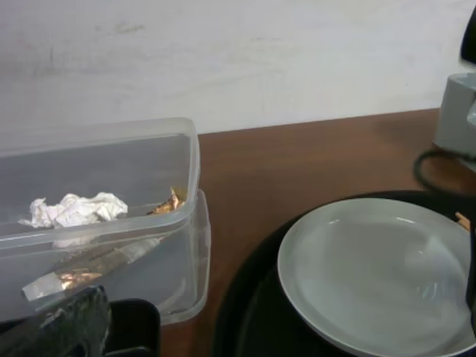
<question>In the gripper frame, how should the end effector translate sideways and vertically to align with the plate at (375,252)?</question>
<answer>77 millimeters to the right and 153 millimeters down</answer>
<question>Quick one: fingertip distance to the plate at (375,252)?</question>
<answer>276 millimeters</answer>
